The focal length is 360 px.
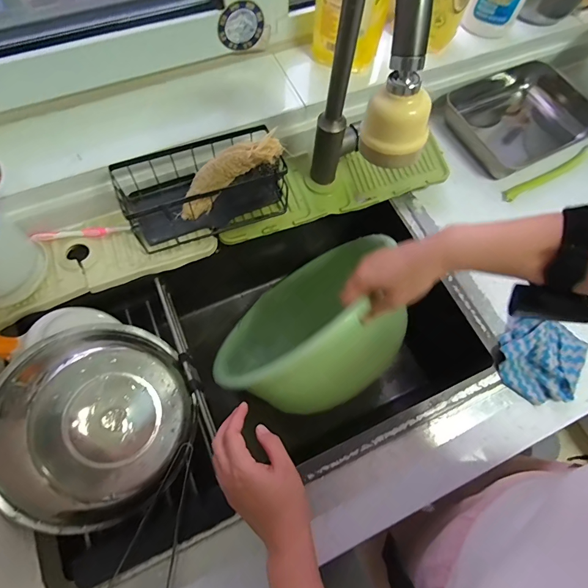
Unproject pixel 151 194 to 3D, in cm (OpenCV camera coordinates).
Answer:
(-21.6, -15.1, 55.2)

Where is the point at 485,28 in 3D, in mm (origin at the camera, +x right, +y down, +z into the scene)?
(350, -484, 665)

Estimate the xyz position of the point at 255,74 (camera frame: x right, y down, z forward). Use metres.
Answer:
(-0.063, -0.355, 0.590)

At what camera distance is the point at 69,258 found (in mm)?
527

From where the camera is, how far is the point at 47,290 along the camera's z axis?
518 mm

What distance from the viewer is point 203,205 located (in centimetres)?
52.1

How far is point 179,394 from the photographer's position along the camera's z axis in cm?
46.9

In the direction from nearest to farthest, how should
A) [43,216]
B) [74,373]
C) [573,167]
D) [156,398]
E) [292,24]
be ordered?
[74,373] < [156,398] < [43,216] < [292,24] < [573,167]

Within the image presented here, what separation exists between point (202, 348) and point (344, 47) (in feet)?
2.032

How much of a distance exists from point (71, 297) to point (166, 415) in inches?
8.79

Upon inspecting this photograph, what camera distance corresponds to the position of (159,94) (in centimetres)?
61.7

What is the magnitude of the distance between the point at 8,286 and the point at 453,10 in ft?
2.601

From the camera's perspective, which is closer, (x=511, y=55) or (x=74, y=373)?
(x=74, y=373)

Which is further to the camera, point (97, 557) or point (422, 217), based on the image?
point (422, 217)

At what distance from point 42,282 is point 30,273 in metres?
0.026

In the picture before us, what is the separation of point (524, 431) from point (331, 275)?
0.354 metres

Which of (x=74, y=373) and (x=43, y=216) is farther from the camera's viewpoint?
(x=43, y=216)

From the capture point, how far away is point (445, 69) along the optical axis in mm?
660

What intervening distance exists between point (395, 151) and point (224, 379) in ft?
1.241

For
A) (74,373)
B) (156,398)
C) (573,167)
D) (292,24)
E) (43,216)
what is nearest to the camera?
(74,373)

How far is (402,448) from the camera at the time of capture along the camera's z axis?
1.578 feet

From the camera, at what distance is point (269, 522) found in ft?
1.166

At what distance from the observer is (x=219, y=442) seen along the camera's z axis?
40.6cm
